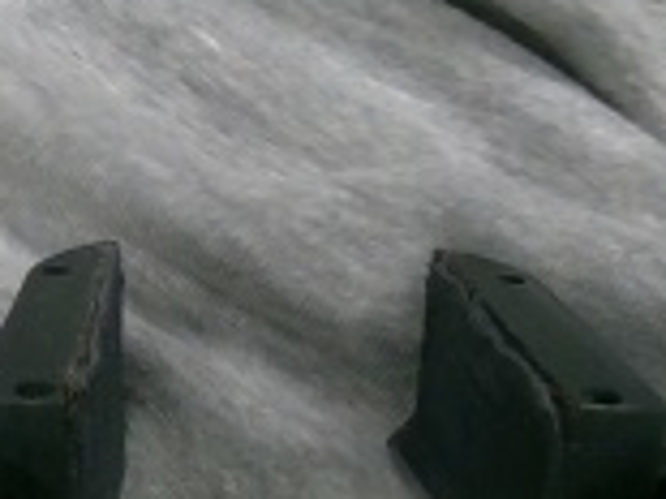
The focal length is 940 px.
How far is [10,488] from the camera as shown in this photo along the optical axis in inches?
2.79

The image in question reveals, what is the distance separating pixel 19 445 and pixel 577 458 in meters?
0.04

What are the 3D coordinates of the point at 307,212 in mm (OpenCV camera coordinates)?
(-4, -5, 120)

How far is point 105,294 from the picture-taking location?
0.09 m

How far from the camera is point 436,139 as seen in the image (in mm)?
130

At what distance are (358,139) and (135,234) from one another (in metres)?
0.03

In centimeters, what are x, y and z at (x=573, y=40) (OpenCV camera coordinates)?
(3.5, -3.1, 14.6)

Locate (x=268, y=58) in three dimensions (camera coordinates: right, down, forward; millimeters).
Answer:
(-10, -27, 135)

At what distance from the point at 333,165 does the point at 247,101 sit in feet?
0.05

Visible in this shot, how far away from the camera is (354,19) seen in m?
0.15

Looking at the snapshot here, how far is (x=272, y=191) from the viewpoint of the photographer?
12.1cm

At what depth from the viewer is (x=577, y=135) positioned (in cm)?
13.2

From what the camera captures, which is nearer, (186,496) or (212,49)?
(186,496)

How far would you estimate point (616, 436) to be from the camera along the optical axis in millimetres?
76

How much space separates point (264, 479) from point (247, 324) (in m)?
0.02

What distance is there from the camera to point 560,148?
132mm

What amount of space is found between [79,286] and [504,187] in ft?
0.20

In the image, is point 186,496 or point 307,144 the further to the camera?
point 307,144

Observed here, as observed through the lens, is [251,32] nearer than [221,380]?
No

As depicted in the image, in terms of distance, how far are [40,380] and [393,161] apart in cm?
6.5

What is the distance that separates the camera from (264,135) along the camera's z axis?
12.8 centimetres
